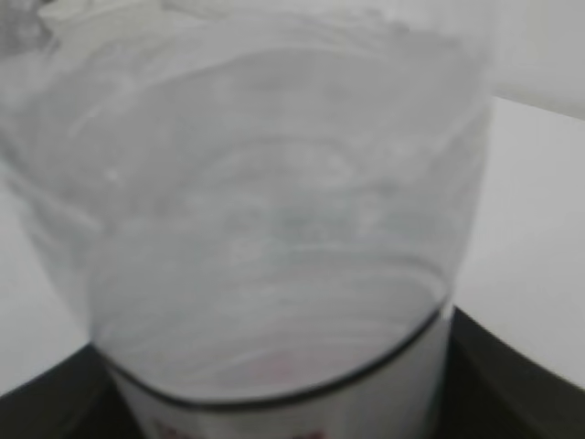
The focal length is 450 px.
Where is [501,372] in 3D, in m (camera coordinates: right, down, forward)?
(0.034, 0.028, 0.075)

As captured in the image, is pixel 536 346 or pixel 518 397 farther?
pixel 536 346

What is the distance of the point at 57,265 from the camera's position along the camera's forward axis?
268 mm

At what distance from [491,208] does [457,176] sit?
38mm

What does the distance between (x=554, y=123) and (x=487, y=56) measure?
80mm

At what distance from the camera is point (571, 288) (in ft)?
0.67

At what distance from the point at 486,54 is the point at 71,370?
1.230 feet

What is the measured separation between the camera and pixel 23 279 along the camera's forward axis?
0.895 feet

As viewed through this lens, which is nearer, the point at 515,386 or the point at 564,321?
the point at 515,386

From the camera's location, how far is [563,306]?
19.8cm

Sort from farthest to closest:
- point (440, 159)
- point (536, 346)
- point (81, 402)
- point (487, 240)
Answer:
point (440, 159)
point (487, 240)
point (536, 346)
point (81, 402)

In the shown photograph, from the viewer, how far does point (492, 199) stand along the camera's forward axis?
10.40 inches

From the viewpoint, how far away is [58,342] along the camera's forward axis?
227mm

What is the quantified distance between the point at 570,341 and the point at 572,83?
8.77 inches

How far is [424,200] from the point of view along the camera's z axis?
0.889ft

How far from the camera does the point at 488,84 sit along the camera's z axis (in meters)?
0.37

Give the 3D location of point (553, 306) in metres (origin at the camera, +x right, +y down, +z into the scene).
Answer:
(0.114, 0.045, 0.198)
